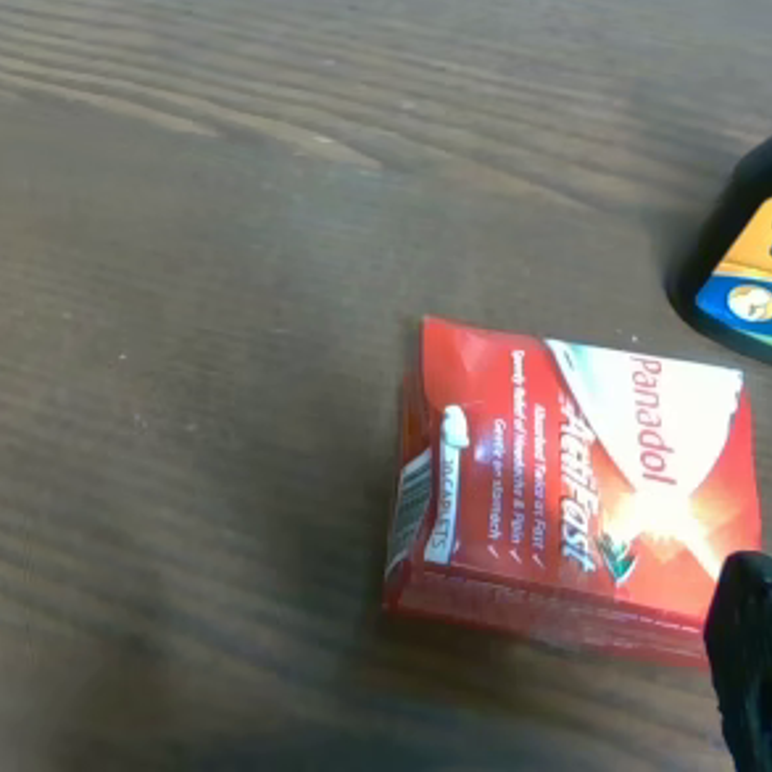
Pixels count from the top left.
Tell me if the red box at (578, 478) would slide into a 200 mm opening without touching the sides.
yes
How far from the camera would you say the red box at (578, 478) is? Answer in millimeters.
198
